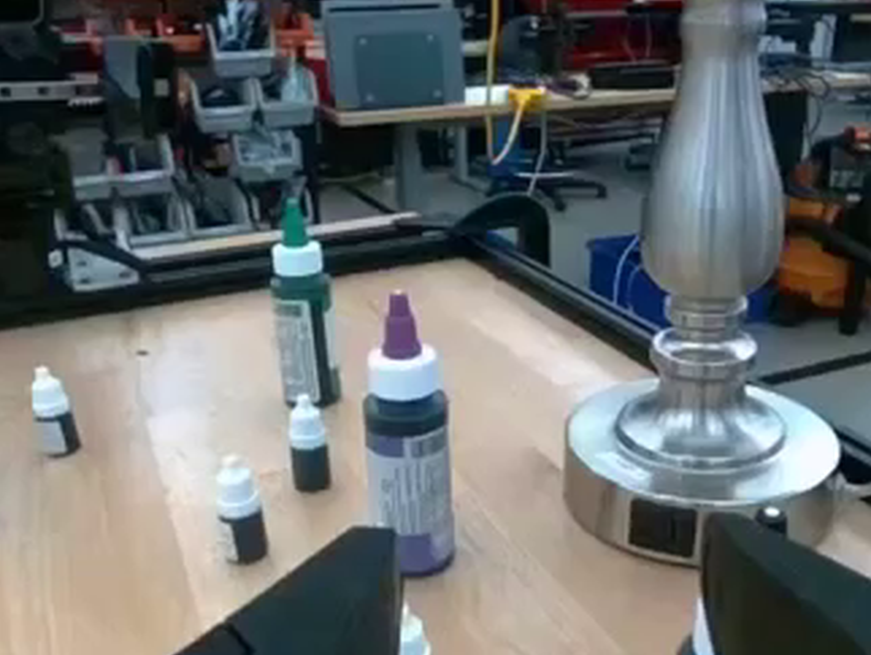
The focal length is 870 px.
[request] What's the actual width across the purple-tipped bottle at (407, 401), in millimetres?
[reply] Close to 31 mm.
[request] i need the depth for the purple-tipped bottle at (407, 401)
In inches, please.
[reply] Looks like 13.4 in.
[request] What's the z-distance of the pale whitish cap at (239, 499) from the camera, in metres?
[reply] The camera is 0.371 m from the pale whitish cap at (239, 499).
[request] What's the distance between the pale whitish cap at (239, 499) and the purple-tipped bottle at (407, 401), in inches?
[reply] It comes to 3.6 in.
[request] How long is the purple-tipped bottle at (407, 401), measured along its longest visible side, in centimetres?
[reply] I'd say 11.8 cm.
